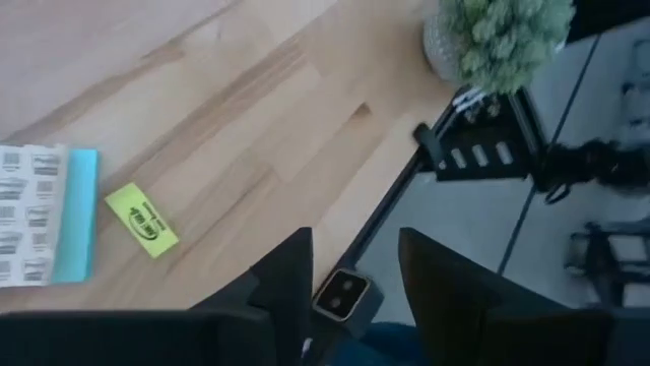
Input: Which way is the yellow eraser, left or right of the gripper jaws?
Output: Left
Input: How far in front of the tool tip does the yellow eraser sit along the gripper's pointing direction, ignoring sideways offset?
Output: About 3.8 inches
